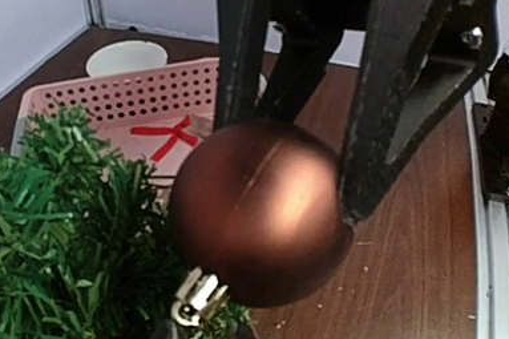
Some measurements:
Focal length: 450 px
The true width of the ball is 1.5in.
